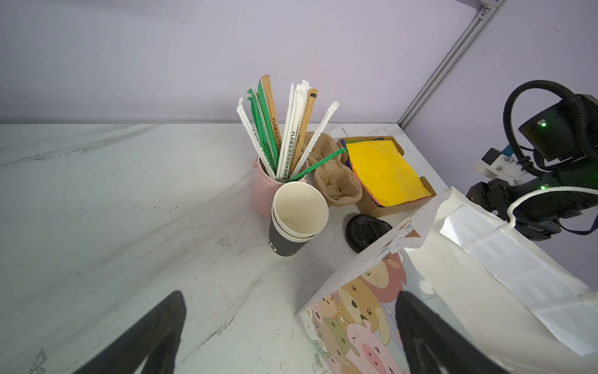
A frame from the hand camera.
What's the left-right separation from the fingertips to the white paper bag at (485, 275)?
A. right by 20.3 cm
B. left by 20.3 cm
A.
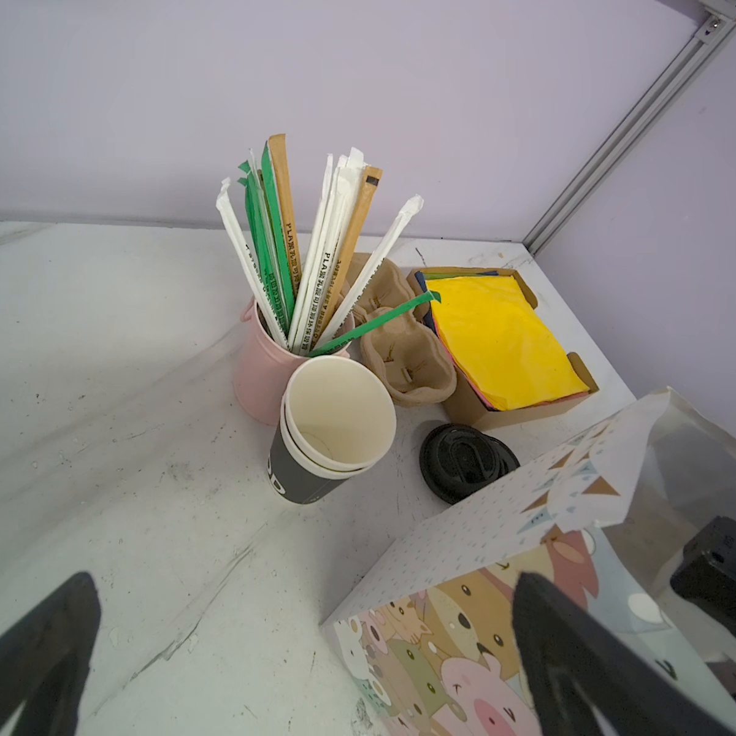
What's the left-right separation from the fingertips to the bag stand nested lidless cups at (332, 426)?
Right by 1.7 cm
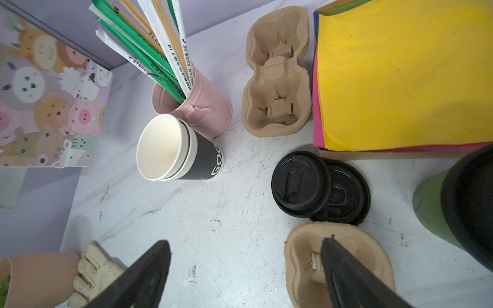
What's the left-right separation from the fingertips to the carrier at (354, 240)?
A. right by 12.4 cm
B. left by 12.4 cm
A.
